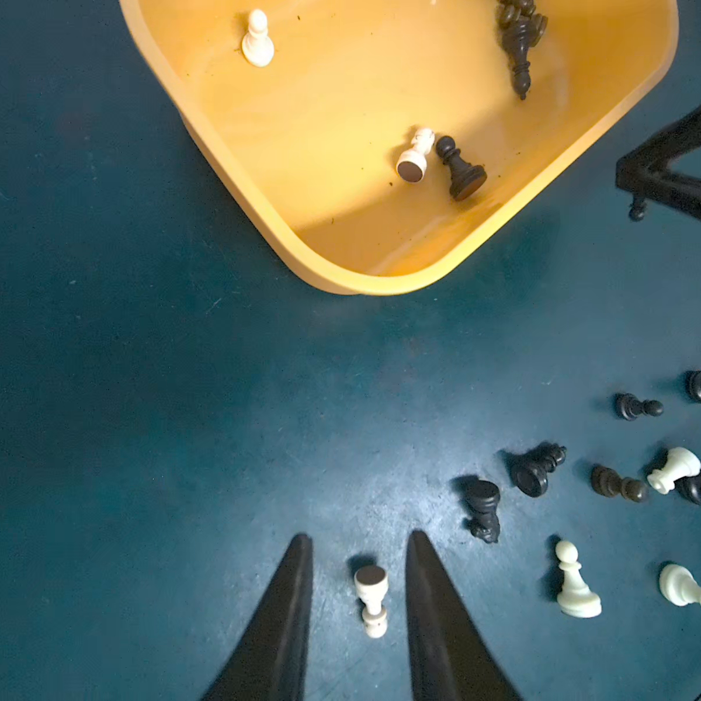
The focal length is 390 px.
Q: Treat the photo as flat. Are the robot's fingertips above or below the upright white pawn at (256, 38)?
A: below
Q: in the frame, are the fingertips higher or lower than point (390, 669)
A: higher
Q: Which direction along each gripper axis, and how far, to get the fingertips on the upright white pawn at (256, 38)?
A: left: 5.0 cm, up: 12.5 cm, forward: 17.2 cm
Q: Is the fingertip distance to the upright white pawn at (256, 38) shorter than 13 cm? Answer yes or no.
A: no
